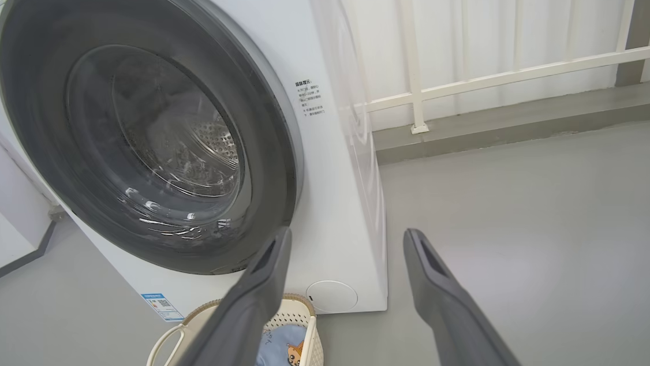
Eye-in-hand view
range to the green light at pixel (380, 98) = not in frame
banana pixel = banana not visible
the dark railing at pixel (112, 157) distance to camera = no dark railing visible
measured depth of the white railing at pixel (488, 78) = 105.8 cm
